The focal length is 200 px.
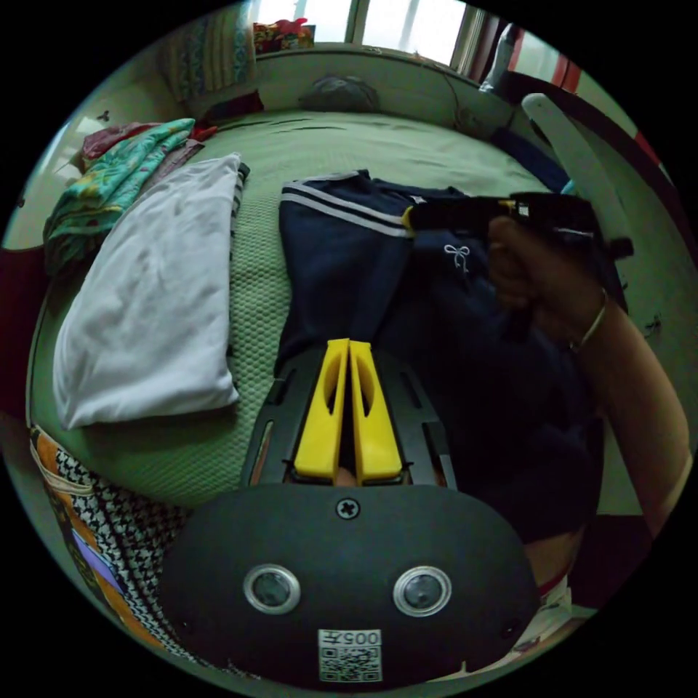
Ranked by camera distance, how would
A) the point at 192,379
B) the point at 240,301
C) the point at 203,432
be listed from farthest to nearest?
the point at 240,301
the point at 203,432
the point at 192,379

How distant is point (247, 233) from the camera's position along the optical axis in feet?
0.79

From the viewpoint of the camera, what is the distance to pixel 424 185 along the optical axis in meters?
0.34

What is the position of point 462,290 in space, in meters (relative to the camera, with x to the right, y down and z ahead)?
(0.156, -0.091, 0.255)

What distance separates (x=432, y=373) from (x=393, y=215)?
24.8 centimetres

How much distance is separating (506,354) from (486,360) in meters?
0.04

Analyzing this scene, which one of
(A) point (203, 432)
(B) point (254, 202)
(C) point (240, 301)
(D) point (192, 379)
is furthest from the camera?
(B) point (254, 202)

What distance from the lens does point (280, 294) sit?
0.743 feet

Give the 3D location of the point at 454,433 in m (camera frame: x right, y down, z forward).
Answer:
(0.119, 0.091, 0.211)

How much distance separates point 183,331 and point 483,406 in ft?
1.16

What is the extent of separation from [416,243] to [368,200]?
117 mm

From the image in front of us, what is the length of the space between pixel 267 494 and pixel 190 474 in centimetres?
23.1

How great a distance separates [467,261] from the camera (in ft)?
0.86

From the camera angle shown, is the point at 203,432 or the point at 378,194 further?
the point at 378,194

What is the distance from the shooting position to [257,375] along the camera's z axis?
0.676 feet

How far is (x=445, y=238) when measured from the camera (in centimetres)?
26.6

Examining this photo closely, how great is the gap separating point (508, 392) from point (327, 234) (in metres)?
0.31

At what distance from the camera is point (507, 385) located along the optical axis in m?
0.22

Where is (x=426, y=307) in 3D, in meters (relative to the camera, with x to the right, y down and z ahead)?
(0.093, -0.060, 0.241)

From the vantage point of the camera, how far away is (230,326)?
213 mm

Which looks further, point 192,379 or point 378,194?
point 378,194

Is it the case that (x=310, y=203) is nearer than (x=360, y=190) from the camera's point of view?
Yes

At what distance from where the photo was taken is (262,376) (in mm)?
206
